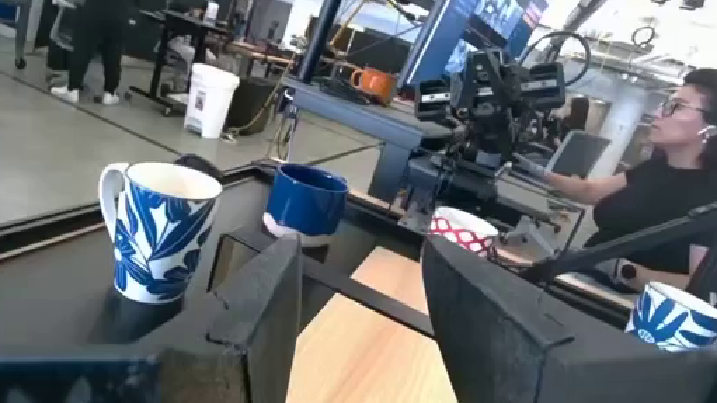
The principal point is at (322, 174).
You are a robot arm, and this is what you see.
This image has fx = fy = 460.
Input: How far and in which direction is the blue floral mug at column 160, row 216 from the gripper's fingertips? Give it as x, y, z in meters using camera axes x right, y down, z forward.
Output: (-0.140, 0.015, 0.254)
